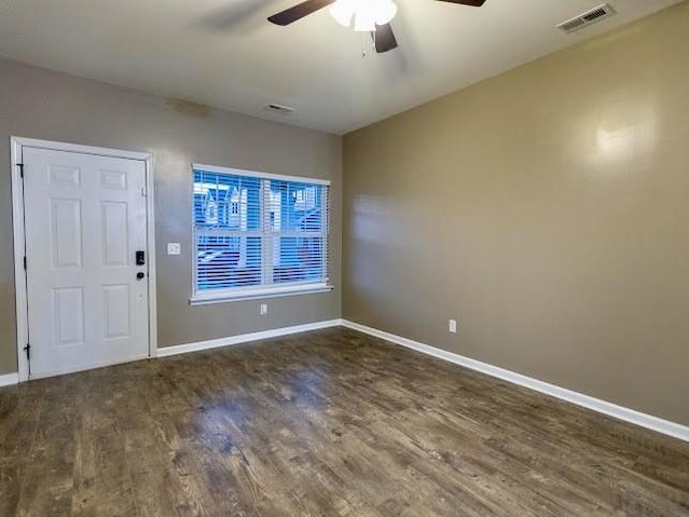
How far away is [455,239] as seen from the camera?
3771mm

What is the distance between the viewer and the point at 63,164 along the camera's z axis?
10.9 feet

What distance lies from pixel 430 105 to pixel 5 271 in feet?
14.1

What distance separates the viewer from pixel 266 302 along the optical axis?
4.67 m

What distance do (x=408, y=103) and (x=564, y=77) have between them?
1560 mm

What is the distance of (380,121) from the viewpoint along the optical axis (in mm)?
4599

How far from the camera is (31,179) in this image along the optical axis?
321cm

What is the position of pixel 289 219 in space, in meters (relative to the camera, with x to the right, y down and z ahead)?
(-0.73, -0.51, 4.86)

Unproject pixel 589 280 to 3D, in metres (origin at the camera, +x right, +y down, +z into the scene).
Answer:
(1.86, 0.16, 2.80)

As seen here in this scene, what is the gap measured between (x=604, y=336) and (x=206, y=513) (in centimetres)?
283

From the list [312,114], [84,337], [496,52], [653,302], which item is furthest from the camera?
[312,114]

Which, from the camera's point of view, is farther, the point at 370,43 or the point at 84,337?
the point at 84,337

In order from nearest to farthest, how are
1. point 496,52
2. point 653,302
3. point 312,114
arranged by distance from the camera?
1. point 653,302
2. point 496,52
3. point 312,114

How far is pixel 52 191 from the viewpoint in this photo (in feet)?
10.8

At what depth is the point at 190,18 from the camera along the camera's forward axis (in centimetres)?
249

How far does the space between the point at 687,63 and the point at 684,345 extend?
5.88ft

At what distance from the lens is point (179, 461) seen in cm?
209

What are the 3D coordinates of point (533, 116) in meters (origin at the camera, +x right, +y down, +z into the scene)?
(1.59, -1.20, 3.09)

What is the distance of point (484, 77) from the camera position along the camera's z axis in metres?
3.38

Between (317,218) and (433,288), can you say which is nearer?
(433,288)

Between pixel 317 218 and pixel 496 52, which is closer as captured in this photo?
pixel 496 52

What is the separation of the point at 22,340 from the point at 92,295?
0.63m

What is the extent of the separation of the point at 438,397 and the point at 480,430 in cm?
52
